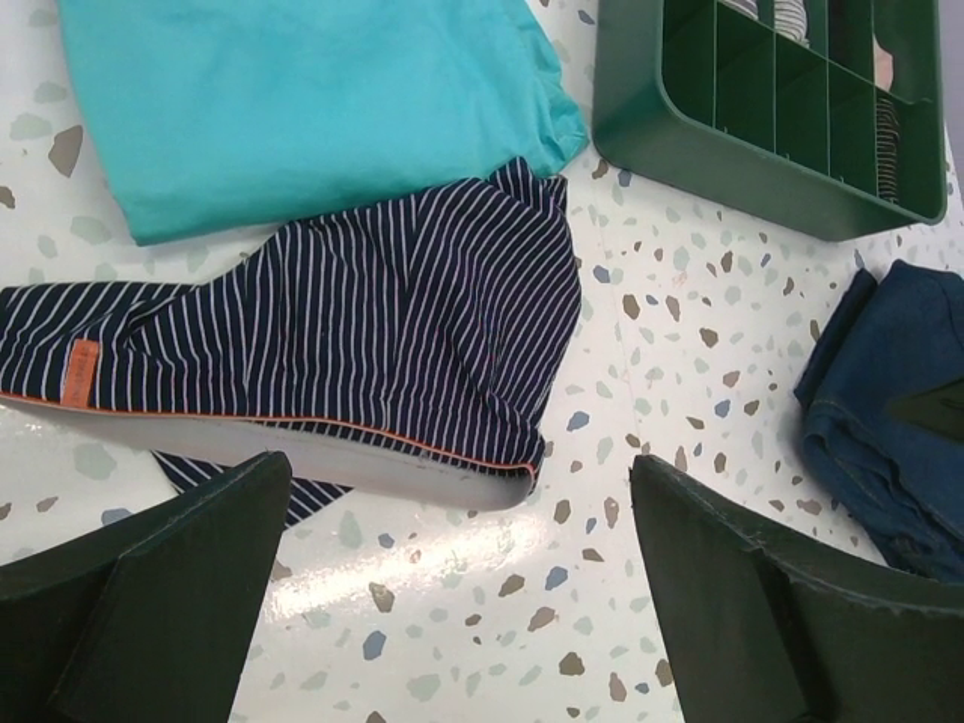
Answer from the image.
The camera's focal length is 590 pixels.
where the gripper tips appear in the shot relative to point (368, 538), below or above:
above
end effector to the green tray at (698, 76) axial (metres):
0.342
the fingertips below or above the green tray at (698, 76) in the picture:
below
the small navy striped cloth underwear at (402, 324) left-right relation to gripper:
left
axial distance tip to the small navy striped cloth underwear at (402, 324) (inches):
6.4
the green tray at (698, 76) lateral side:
right
